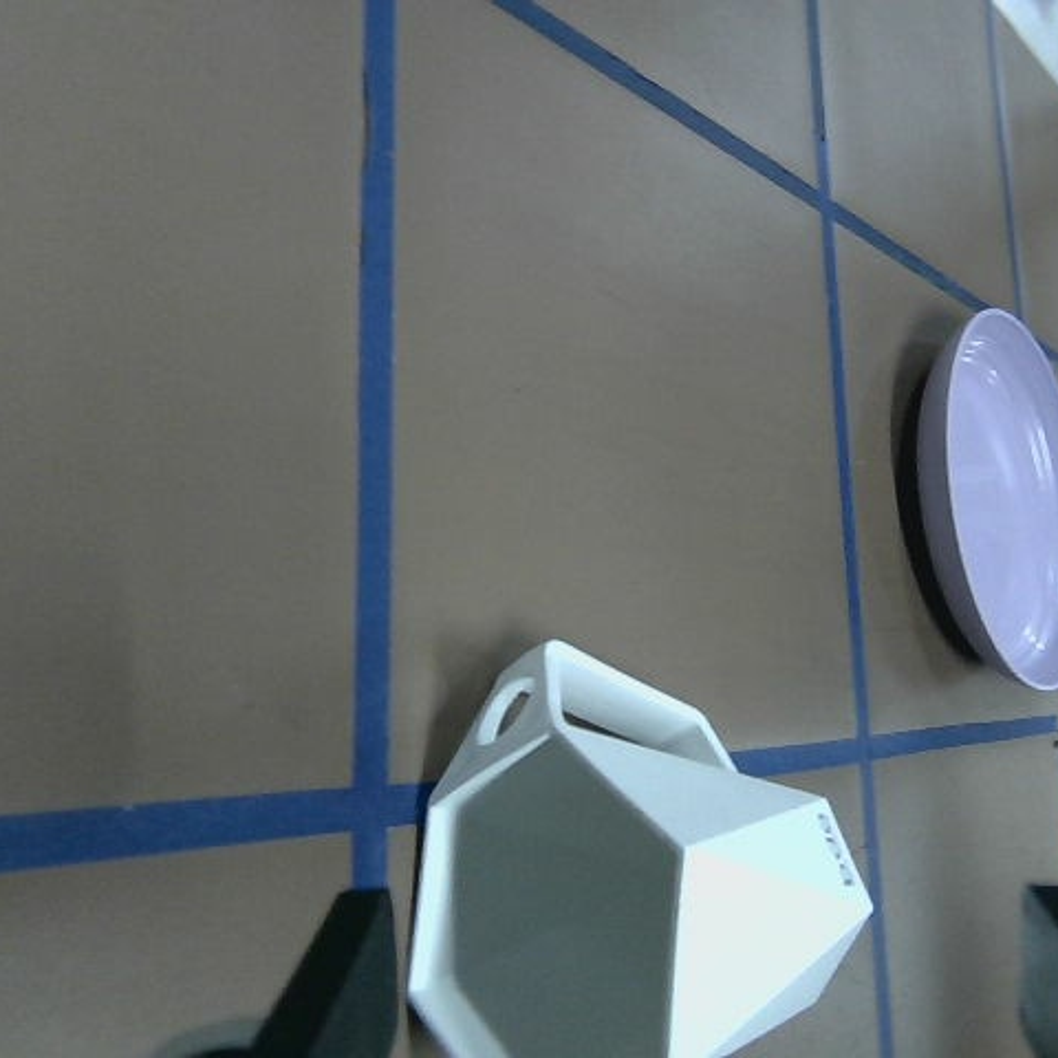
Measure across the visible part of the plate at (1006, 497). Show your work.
True size ≈ 19.1 cm
Edges: (981, 310), (1028, 684)
Apparent size = √((1028 - 981)² + (684 - 310)²) = 377 px
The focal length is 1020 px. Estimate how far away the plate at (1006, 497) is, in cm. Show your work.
Distance = focal length × true size / apparent size = 1020 × 19.1 / 377 = 51.7 cm
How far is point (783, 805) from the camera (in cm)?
26.6
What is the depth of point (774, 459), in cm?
39.6
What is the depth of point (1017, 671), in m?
0.49
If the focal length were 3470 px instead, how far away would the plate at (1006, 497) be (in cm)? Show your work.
Distance = focal length × true size / apparent size = 3470 × 19.1 / 377 = 175.8 cm
